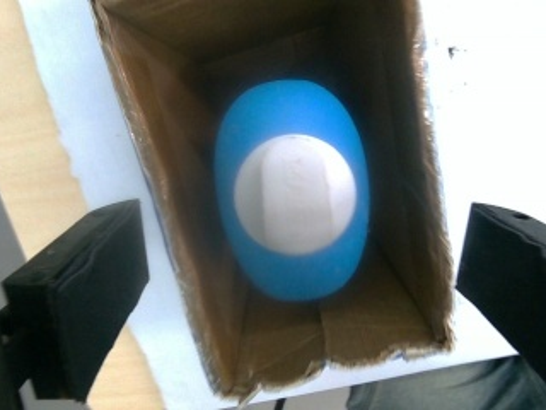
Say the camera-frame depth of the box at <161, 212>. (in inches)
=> 5.3in, roughly.
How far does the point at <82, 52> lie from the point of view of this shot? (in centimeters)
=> Around 28.4cm.
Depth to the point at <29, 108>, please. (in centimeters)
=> Maybe 30.3cm.
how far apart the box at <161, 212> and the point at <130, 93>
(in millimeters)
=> 42mm
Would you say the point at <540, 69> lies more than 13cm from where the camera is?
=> Yes.
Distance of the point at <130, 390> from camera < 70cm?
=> Yes.
